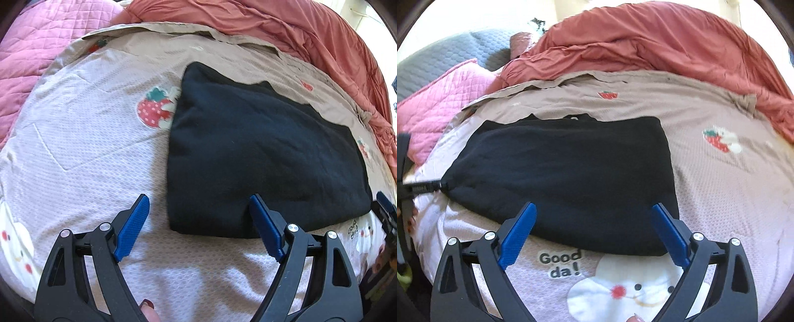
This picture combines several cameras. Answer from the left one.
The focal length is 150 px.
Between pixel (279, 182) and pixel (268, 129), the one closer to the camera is pixel (279, 182).
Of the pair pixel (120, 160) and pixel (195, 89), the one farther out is pixel (195, 89).
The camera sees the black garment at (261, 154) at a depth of 13.7 cm.
